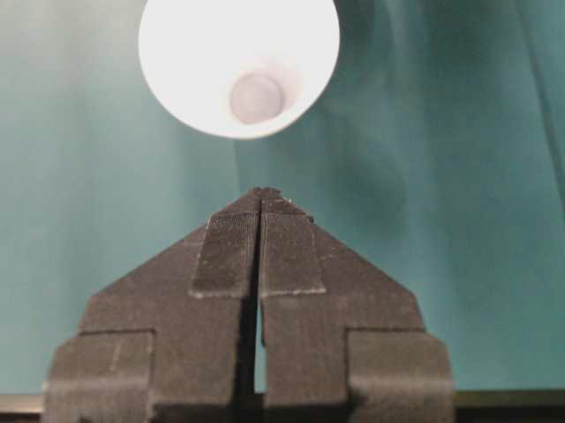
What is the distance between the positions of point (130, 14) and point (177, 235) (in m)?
0.122

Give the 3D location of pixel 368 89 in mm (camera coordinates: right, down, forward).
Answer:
(46, -67, 295)

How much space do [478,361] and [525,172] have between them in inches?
3.81

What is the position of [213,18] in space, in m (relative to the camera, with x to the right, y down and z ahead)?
(-0.029, -0.087, 0.249)

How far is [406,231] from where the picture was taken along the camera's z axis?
28.6 cm

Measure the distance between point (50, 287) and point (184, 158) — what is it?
94 mm

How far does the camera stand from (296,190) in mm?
291

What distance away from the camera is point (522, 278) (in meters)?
0.281

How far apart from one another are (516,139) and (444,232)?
0.060m

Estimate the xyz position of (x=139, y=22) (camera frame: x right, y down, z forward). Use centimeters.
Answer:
(-7.4, -10.5, 30.4)

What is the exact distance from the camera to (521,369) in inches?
10.87

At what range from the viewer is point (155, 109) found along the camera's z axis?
29.8cm

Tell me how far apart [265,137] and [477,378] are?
158 millimetres

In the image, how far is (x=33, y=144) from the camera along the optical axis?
29.9 centimetres

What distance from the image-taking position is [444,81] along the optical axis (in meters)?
0.294

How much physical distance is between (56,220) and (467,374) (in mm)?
219

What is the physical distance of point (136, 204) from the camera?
293mm

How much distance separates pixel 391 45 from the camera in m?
0.298
